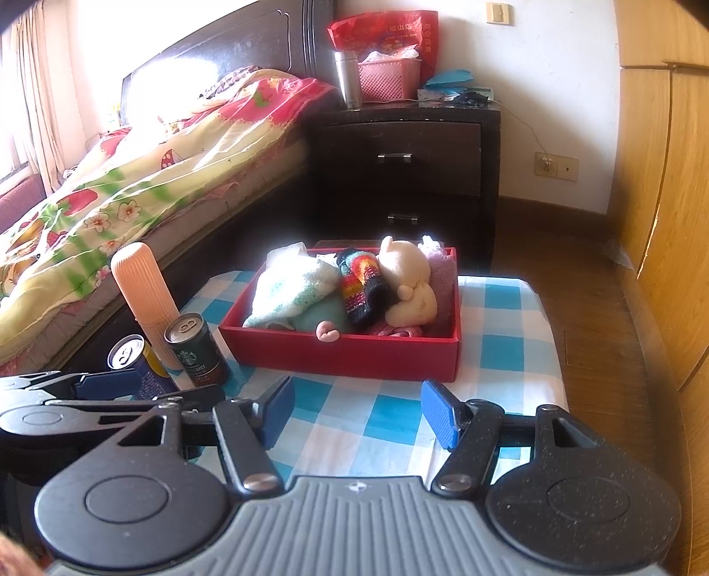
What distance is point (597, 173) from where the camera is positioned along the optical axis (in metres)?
0.868

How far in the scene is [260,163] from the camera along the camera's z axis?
2.370 ft

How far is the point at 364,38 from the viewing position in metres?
0.830

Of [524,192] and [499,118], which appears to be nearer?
[499,118]

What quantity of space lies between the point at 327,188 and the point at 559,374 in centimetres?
81.2

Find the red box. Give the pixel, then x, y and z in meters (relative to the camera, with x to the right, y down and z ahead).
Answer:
[341,355], at (-0.017, 0.051, 0.352)

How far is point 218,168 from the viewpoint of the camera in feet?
2.003

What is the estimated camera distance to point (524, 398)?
314 mm

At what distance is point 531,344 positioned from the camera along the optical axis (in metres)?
0.367

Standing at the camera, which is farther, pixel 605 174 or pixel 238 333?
pixel 605 174

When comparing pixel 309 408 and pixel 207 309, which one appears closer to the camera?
pixel 309 408

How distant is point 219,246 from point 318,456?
517 millimetres

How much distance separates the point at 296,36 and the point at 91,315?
1098 millimetres

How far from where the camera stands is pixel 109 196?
580 mm

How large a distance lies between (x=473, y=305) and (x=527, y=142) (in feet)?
2.836

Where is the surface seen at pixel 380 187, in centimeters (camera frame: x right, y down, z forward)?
(6.3, -32.9, 86.6)

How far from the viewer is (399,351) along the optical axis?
0.331 m

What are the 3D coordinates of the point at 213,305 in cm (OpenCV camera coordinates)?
(-24.4, -0.5, 52.5)
